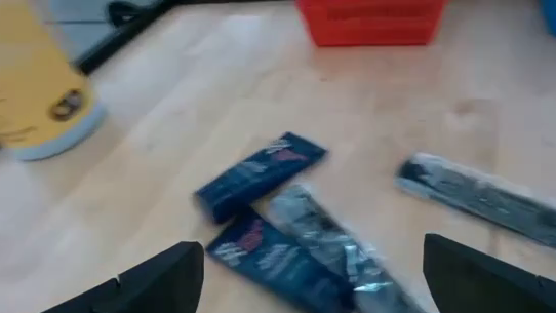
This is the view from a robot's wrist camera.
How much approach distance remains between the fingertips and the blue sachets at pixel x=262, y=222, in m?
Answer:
0.106 meters
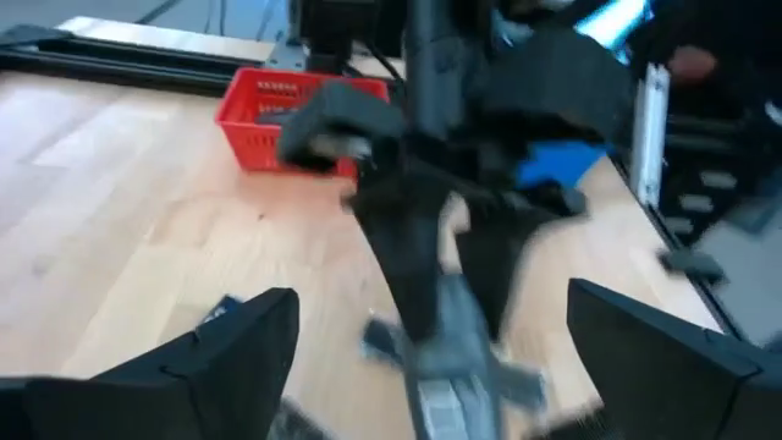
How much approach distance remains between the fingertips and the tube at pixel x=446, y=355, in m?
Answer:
0.046 meters
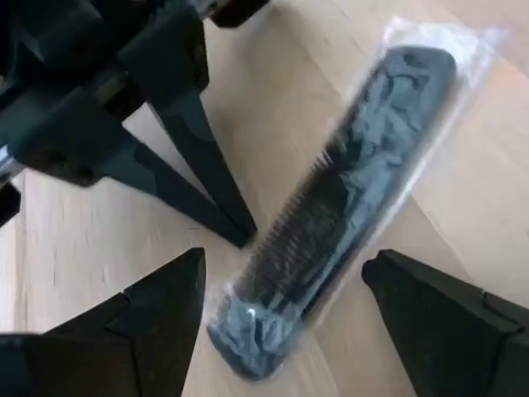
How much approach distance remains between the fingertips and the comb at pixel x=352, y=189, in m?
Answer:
0.013 meters
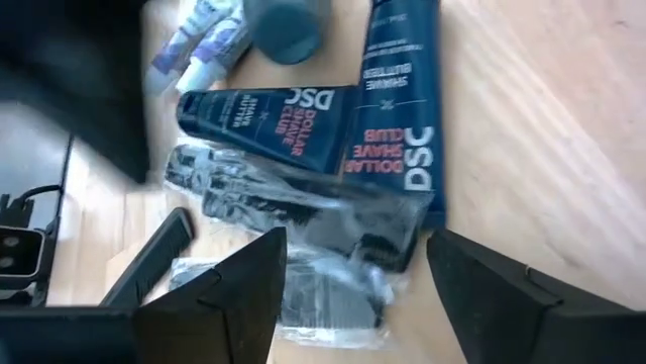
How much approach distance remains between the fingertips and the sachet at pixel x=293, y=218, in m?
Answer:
0.034 meters
